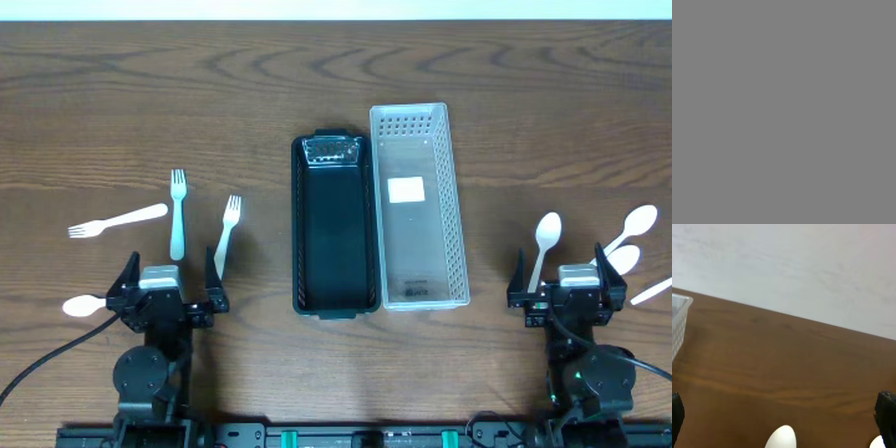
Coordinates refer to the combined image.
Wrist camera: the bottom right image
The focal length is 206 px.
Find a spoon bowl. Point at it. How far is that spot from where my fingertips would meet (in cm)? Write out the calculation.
Where the fingertips would meet: at (774, 408), depth ≈ 9.5 cm
Spoon bowl: at (781, 437), depth ≈ 27.3 cm
Ahead = object depth - fingertip depth = 27.3 - 9.5 = 17.8 cm
Right of the fingertips ≈ 0.9 cm
Down from the fingertips ≈ 10.5 cm
Total distance = sqrt(ahead^2 + right^2 + down^2) = sqrt(17.8^2 + 0.9^2 + 10.5^2) = 20.7 cm
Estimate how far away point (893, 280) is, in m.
0.59
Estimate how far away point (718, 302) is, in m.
0.58
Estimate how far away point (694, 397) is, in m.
0.29
